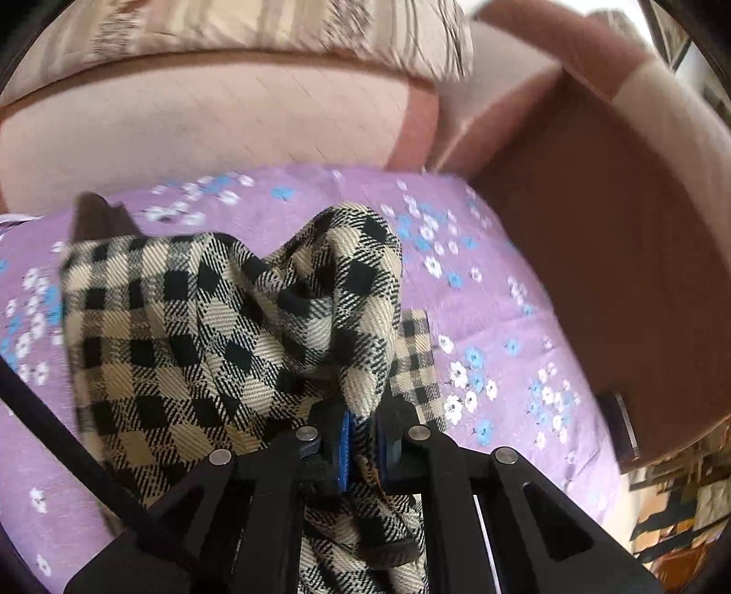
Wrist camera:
**Estimate depth: point (172, 161).**
The picture puts point (172, 161) at a depth of 25.1 cm.

**I need to know which of point (296, 77) and point (477, 172) is farther from the camera.**
Comparing point (296, 77) with point (477, 172), the object at greater depth is point (477, 172).

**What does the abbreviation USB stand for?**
Universal Serial Bus

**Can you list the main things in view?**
Checkered cloth, floral fabric, sofa, striped cushion, black gripper

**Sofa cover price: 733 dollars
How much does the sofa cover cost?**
733 dollars

**Find the distance between the pink sofa backrest at pixel (205, 128) and the camera.**
In camera coordinates, the pink sofa backrest at pixel (205, 128) has a depth of 24.8 cm.

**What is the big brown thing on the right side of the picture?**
It looks like the armrest of a sofa.

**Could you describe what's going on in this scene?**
A black gripper is holding a black and beige checkered cloth over a seat covered in purple fabric with white and blue flowers. Around it are the pinkish back and brown side of a sofa, with a striped cushion or cover along the top.

**What distance separates point (434, 72) from the camera?**
In camera coordinates, point (434, 72) has a depth of 32.1 cm.

